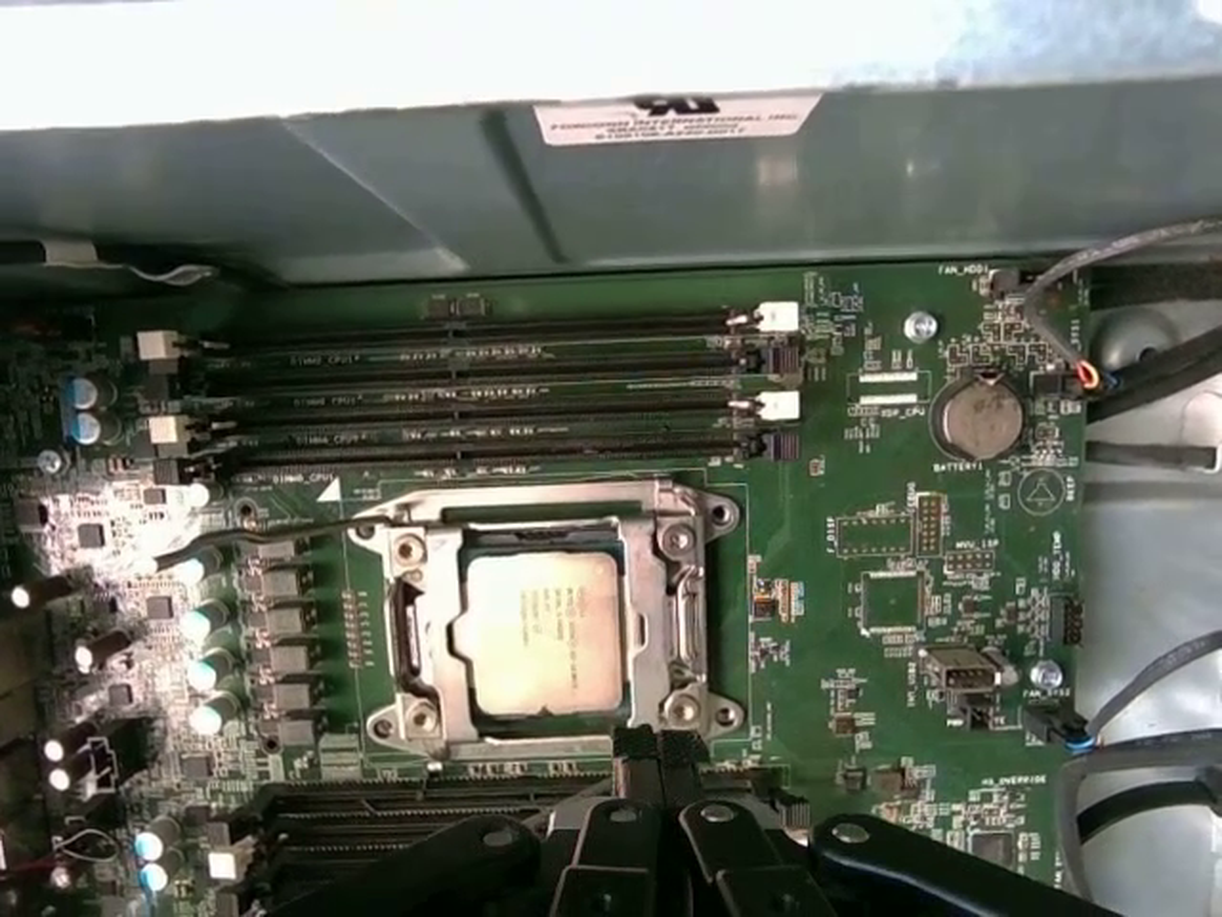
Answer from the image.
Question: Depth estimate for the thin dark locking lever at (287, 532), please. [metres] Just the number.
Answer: 0.195

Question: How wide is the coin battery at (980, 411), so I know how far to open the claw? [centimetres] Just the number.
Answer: 2.4

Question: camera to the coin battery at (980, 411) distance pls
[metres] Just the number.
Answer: 0.190

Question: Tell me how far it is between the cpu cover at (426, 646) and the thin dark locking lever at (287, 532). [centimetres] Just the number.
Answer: 4.7

